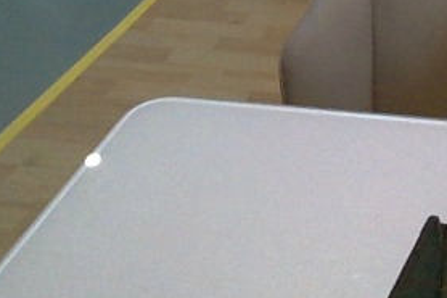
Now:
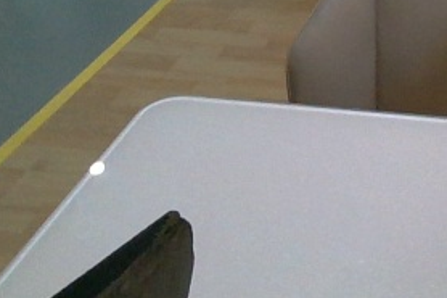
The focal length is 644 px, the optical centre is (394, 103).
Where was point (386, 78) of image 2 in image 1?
[383, 75]
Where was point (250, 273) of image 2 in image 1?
[239, 288]
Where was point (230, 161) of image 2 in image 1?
[220, 167]
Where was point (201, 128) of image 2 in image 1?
[191, 130]
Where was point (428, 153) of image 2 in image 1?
[427, 157]
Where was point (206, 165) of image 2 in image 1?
[195, 170]
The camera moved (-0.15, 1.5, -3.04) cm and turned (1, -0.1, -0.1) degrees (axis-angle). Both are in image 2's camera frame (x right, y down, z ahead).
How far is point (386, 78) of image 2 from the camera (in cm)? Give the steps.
Match in image 1: (383, 75)
Lens distortion: small
Corrected for the turn = (383, 75) rotated by (-1, 0.1, 0.1) degrees = (384, 86)
Disparity in y = 86 − 78 = 8 px, too small to triangulate
Depth ≈ 91.3 cm
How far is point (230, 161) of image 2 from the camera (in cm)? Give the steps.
Match in image 1: (220, 167)
Lens distortion: small
Corrected for the turn = (220, 167) rotated by (-1, 0.1, 0.1) degrees = (221, 178)
Disparity in y = 178 − 161 = 17 px
Pixels from centre = 178 − 103 = 75 px
Depth = (focal length × move down − pixels from centre × move ahead) ÷ disparity = (644 × 1.5 − 75 × (-3.04)) ÷ 17 = (966 − (-228)) ÷ 17 = 1194 ÷ 17 = 70.2 cm
